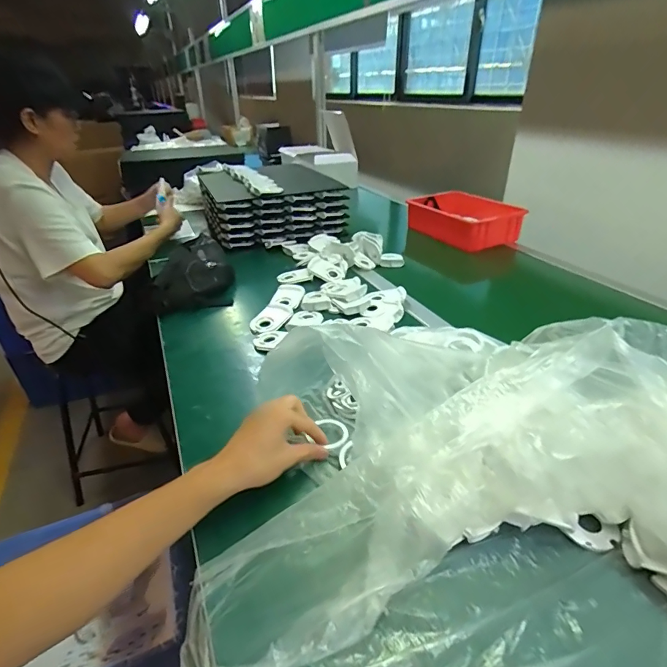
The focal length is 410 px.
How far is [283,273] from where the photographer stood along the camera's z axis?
960mm

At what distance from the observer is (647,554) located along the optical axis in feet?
1.19

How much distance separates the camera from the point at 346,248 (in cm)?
102.7

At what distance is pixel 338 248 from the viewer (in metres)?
1.03

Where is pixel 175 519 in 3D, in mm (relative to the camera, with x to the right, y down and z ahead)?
(-147, 174, 383)

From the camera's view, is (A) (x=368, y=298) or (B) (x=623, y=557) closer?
(B) (x=623, y=557)

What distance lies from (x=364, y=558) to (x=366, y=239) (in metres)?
0.81

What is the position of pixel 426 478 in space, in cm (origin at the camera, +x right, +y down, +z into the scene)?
(8.5, 13.3, 37.6)

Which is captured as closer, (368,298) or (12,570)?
(12,570)

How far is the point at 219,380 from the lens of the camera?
0.62 meters

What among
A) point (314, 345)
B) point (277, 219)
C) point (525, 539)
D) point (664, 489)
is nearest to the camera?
point (664, 489)

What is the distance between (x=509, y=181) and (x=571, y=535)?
1.49 meters

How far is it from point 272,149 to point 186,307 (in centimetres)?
220.2

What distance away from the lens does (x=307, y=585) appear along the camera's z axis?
34.1 cm

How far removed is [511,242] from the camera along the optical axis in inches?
45.31

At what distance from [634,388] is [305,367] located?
37.1 cm

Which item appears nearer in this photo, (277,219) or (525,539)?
(525,539)

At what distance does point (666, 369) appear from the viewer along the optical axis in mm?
362

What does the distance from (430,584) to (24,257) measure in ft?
3.60

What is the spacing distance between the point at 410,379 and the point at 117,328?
808 millimetres

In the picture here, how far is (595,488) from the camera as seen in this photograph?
1.266 feet

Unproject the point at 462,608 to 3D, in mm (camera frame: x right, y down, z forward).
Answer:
(108, 229, 343)

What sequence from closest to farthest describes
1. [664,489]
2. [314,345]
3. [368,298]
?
[664,489] → [314,345] → [368,298]
